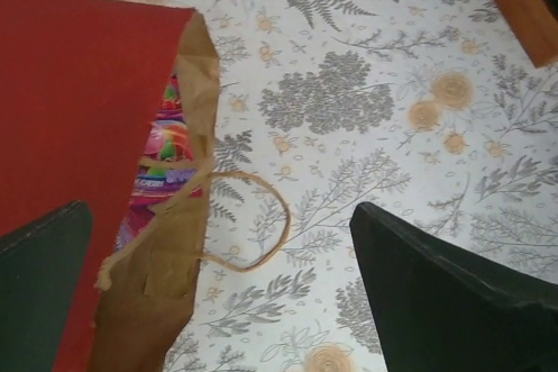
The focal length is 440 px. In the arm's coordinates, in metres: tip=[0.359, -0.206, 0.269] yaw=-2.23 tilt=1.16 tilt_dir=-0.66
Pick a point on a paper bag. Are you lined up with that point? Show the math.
Paper bag: pixel (144, 311)
Spot straight below the gripper: (229, 255)
Offset right in the picture ≈ -0.073 m
Offset up in the picture ≈ -0.048 m
Picture right, in the arm's axes = (cos(yaw), sin(yaw)) = (cos(-2.23), sin(-2.23)) = (-0.612, -0.790)
Picture up, in the arm's axes = (-sin(yaw), cos(yaw)) = (0.790, -0.612)
Move = offset right × picture right + offset up × picture up = -0.073 × (-0.612, -0.790) + (-0.048) × (0.790, -0.612) = (0.007, 0.087) m
Target = tip + move = (0.359, -0.206) + (0.007, 0.087) = (0.366, -0.119) m
Length of the move = √(0.007² + 0.087²) = 0.087 m
Lined up (within 0.02 m)? 0.087 ≥ 0.02, so no
